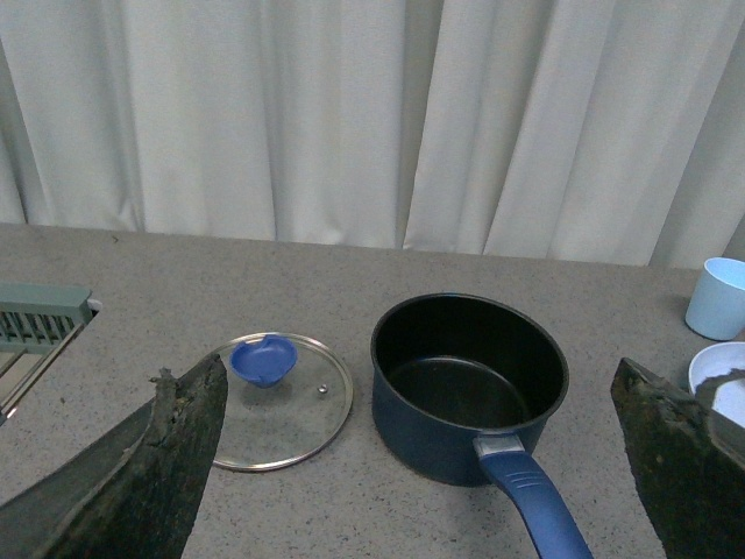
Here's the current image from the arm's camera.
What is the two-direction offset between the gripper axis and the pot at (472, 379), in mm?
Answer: Shift 94 mm to the right and 258 mm down.
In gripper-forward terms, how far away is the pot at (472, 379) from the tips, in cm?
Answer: 29.2 cm forward.
